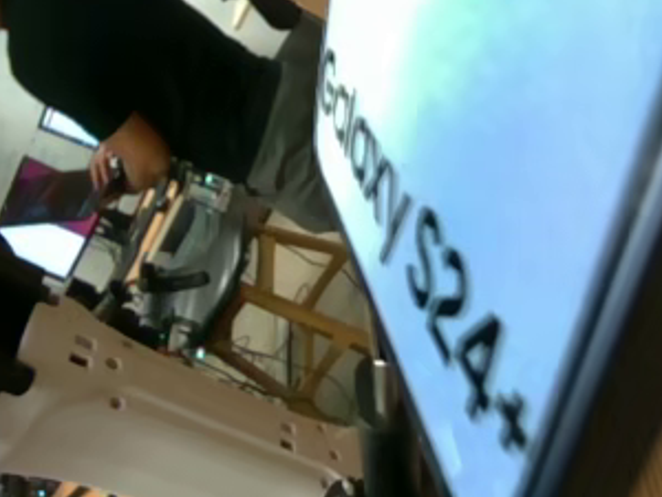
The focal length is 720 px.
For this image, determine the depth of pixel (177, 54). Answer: 147 cm
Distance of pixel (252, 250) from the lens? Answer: 199 cm
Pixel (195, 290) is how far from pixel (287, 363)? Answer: 53 cm
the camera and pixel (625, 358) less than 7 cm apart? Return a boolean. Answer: true
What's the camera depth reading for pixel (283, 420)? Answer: 36 cm
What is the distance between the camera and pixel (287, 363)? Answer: 236 cm
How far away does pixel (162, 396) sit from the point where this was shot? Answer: 31 cm
